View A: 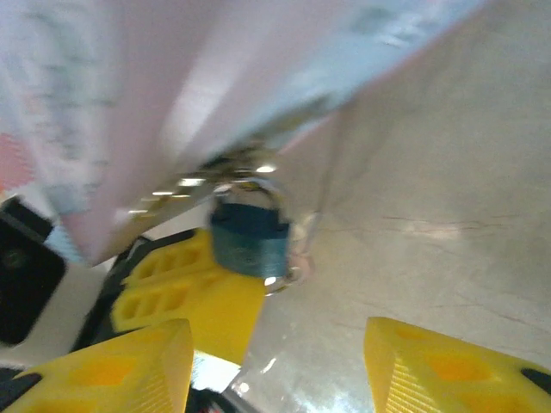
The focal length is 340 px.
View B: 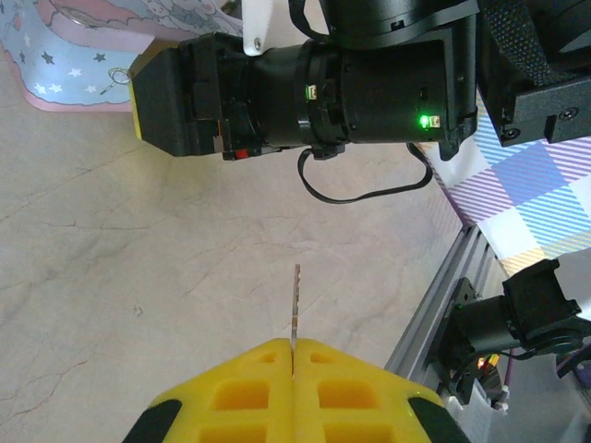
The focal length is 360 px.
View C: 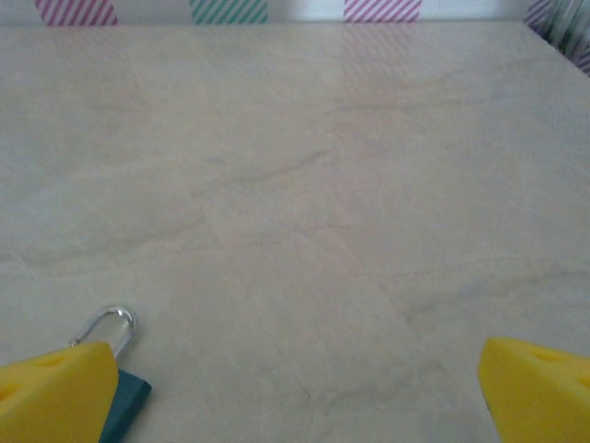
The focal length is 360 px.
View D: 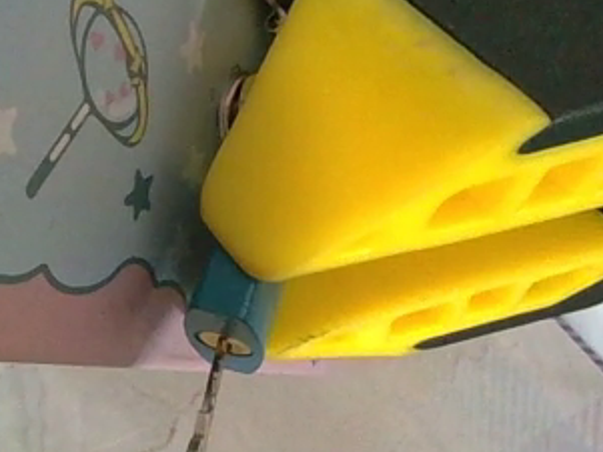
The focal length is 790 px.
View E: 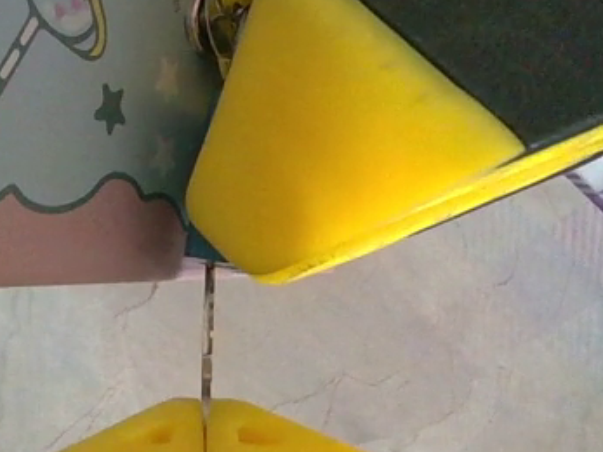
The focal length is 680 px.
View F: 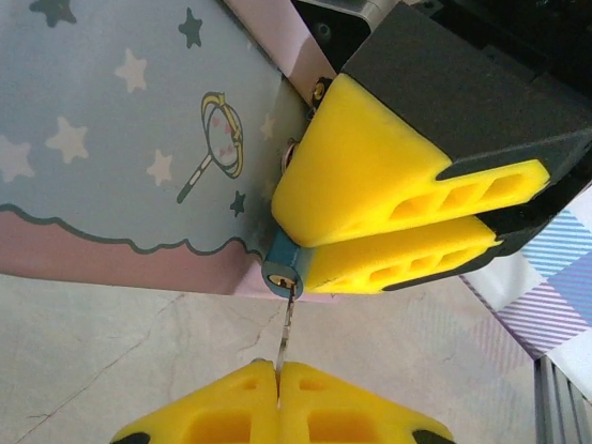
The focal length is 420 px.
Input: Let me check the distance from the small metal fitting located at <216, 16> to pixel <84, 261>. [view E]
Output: Approx. 0.04 m.
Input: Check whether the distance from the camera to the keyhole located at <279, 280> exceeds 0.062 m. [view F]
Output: Yep.
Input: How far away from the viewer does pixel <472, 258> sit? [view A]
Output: Approx. 0.10 m.
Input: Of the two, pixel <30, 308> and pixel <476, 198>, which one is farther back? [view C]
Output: Pixel <476, 198>.
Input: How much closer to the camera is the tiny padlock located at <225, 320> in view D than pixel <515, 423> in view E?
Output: 0.24 m.
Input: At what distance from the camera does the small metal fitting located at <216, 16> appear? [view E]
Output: Approx. 0.11 m.
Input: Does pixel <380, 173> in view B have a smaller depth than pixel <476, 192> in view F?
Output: Nope.
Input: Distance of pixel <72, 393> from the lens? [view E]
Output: Approx. 0.21 m.
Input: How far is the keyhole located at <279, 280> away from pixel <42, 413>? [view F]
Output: Approx. 0.11 m.
